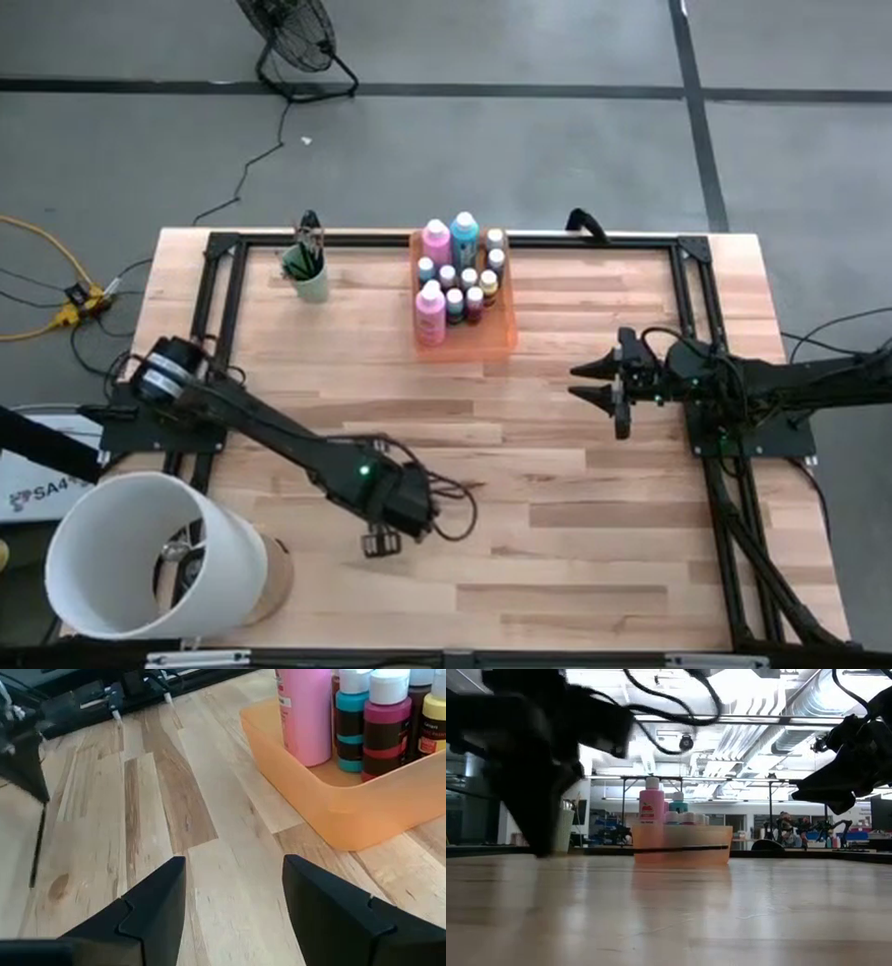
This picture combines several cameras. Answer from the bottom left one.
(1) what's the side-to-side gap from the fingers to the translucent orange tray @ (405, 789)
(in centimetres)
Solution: Just about 12.1 centimetres right.
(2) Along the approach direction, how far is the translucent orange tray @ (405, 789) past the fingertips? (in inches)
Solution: 4.5 inches in the pointing direction.
